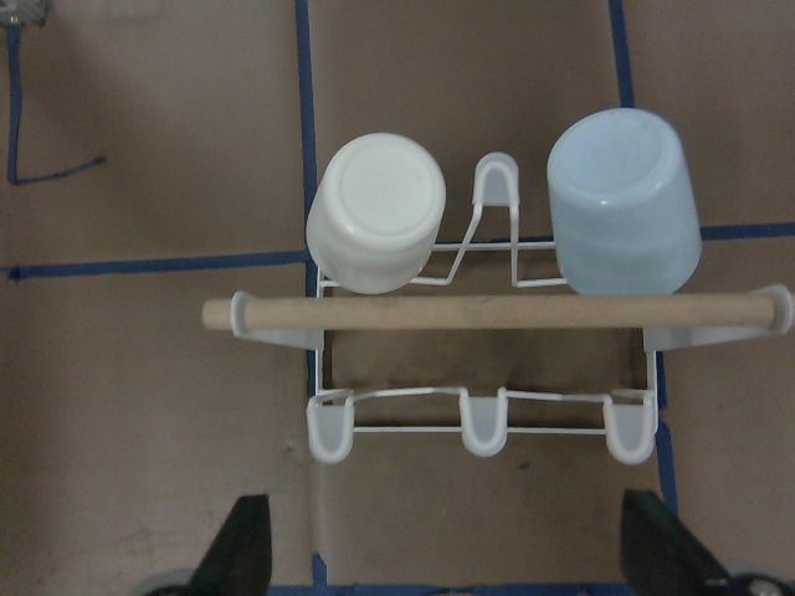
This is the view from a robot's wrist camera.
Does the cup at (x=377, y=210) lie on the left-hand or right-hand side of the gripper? left
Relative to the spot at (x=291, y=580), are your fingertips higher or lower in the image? higher
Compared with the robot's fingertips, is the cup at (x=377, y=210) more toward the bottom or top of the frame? top
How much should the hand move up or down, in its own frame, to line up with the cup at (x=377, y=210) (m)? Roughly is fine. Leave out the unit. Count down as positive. -0.09
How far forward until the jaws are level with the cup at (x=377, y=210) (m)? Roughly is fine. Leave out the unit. 0.12
